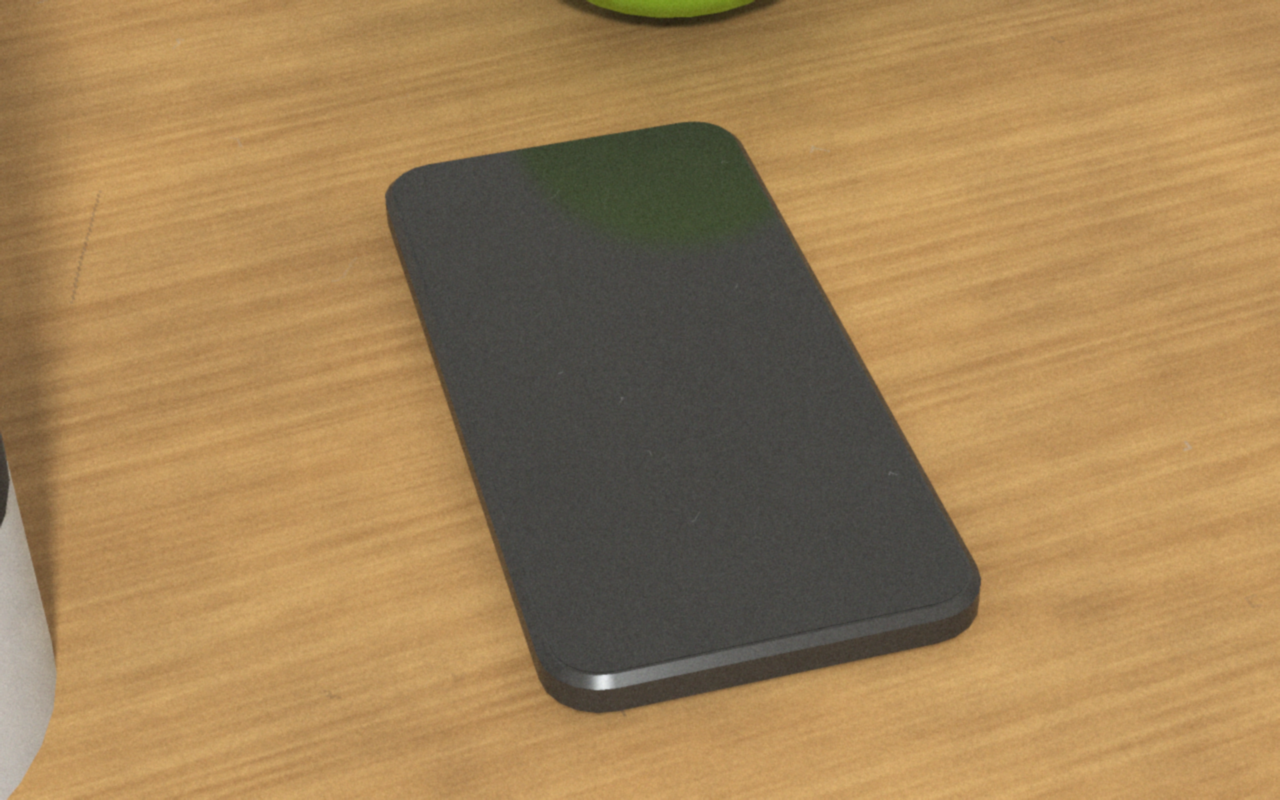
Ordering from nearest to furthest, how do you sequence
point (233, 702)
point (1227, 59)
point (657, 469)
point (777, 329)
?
point (233, 702), point (657, 469), point (777, 329), point (1227, 59)

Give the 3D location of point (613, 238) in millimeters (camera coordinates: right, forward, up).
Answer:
(-5, 457, 30)

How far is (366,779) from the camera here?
1.194ft

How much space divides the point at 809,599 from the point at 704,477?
33 mm

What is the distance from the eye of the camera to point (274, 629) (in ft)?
1.277

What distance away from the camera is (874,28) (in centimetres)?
53.0

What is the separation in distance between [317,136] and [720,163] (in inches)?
3.40

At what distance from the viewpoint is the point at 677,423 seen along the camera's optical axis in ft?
1.358

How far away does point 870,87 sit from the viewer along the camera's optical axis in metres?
0.511

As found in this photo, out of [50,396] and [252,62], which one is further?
[252,62]

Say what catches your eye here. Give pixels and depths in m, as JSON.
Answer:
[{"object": "phone", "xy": [669, 421], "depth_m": 0.414}]

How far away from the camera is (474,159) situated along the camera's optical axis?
0.479m

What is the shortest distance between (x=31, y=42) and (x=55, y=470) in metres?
0.148

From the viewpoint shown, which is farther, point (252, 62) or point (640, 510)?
point (252, 62)

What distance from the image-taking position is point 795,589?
0.381m

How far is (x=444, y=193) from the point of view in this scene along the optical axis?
0.470m

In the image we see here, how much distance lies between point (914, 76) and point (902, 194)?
0.044 m

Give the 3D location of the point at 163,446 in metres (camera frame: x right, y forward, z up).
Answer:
(-0.083, 0.425, -0.008)
